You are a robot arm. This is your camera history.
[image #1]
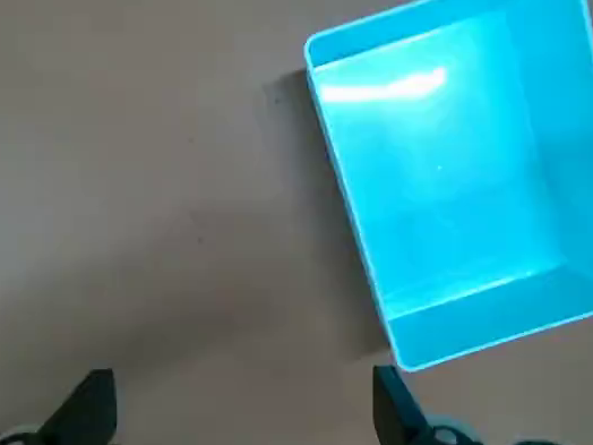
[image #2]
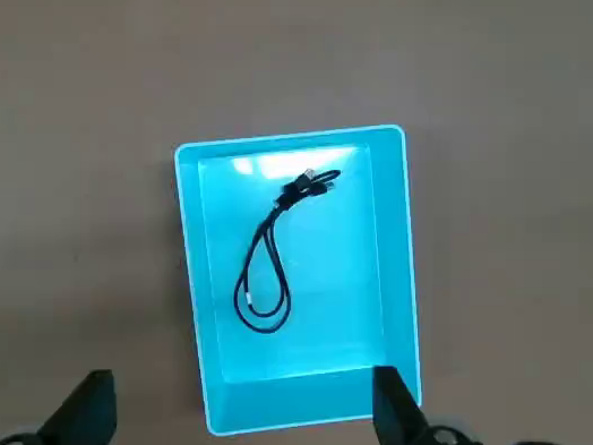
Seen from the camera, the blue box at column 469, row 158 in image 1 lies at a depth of 49.3 centimetres.
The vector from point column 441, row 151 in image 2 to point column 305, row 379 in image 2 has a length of 34.6 centimetres.
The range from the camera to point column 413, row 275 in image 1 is 50.7 centimetres.
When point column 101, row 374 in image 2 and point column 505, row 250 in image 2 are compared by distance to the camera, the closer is point column 101, row 374 in image 2.
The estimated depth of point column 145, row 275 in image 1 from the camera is 48.9 centimetres.
